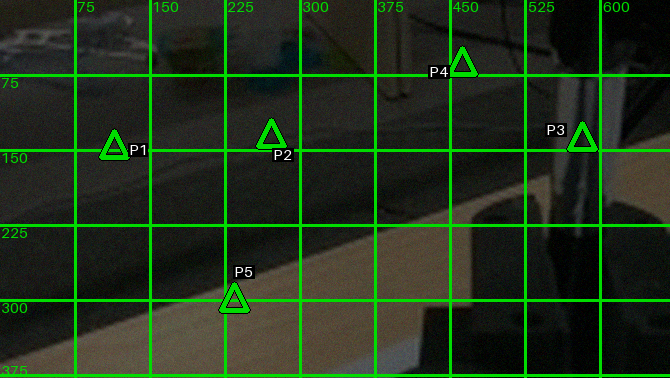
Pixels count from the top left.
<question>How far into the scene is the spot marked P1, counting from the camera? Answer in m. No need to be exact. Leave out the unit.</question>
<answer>1.7</answer>
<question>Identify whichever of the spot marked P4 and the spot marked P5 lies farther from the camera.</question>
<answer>spot marked P4</answer>
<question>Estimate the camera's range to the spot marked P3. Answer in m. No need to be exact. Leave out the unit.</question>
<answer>0.1</answer>
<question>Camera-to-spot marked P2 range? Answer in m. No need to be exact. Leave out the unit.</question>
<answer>1.7</answer>
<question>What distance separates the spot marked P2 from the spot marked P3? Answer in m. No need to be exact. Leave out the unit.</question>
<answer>1.7</answer>
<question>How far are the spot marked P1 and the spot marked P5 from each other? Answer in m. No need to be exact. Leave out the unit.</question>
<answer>1.4</answer>
